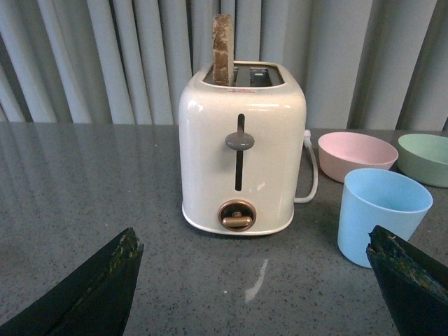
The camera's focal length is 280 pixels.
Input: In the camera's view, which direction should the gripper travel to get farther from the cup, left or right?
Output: left
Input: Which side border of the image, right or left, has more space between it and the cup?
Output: left
